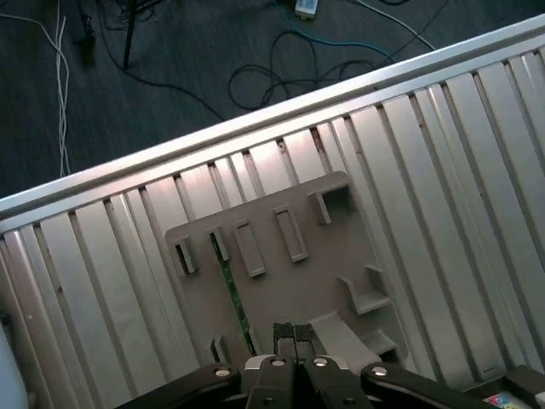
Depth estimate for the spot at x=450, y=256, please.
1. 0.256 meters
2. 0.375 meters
2. 0.375 meters
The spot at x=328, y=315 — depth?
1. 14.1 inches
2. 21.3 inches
1. 14.1 inches
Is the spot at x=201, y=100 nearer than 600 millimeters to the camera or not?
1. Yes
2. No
2. No
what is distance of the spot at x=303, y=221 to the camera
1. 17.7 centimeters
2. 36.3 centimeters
2. 36.3 centimeters
